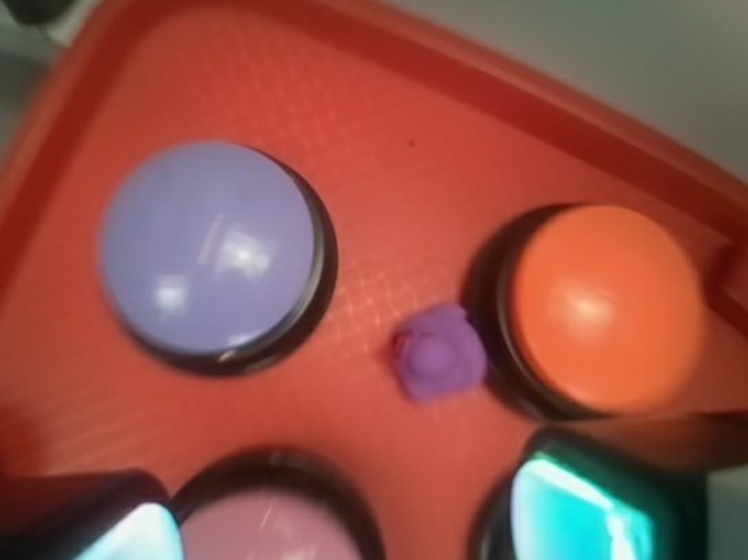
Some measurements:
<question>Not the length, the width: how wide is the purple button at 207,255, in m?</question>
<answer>Maybe 0.073 meters.</answer>
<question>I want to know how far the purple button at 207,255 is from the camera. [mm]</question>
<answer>It's 142 millimeters away.</answer>
